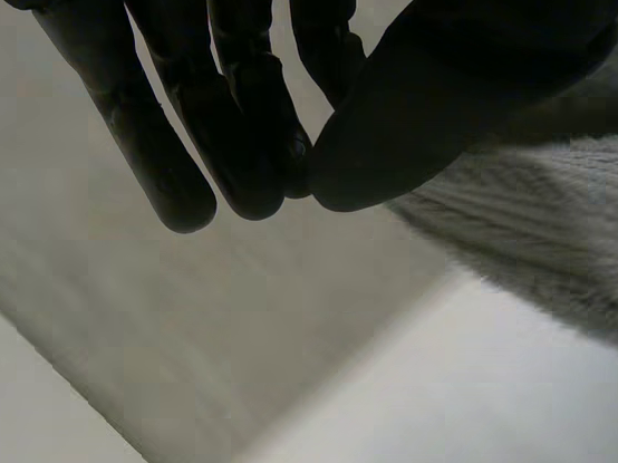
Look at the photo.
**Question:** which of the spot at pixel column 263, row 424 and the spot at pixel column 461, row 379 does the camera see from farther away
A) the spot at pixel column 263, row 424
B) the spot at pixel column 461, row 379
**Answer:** A) the spot at pixel column 263, row 424

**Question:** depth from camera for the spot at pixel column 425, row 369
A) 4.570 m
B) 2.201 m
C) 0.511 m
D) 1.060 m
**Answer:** C) 0.511 m

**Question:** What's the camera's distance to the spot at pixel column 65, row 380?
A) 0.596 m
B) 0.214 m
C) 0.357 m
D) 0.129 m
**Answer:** A) 0.596 m

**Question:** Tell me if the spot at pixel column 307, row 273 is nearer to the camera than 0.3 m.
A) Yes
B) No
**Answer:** B) No

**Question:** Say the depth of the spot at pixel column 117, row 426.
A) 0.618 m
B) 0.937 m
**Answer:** A) 0.618 m

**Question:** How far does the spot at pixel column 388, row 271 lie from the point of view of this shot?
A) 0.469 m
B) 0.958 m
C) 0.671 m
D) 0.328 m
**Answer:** C) 0.671 m

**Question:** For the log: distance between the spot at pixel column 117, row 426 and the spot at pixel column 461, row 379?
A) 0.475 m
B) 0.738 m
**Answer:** A) 0.475 m

